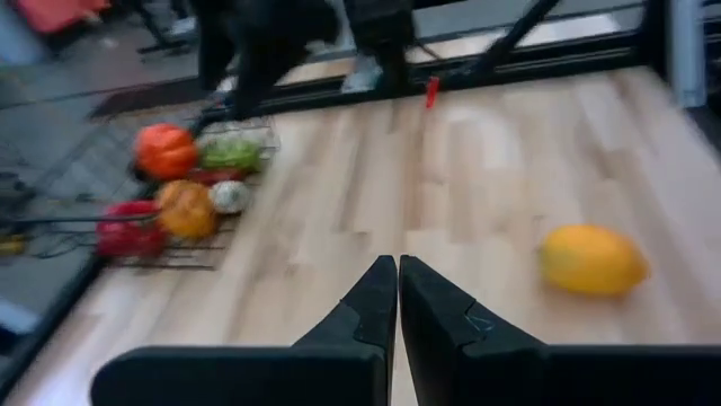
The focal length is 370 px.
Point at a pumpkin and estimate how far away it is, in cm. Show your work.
Pixel: (166, 150)
Edges: (136, 151), (197, 151)
Apparent size = 197 - 136 = 61 px
Physical size ≈ 8.5 cm
Depth = focal length × physical size / apparent size = 370 × 8.5 / 61 = 51.6 cm
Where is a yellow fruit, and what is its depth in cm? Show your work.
Pixel: (592, 263)
Edges: (593, 226), (593, 293)
Apparent size = 293 - 226 = 67 px
Physical size ≈ 5.3 cm
Depth = focal length × physical size / apparent size = 370 × 5.3 / 67 = 29.3 cm
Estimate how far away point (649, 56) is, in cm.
49.6
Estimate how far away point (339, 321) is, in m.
0.07
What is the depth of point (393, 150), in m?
0.51
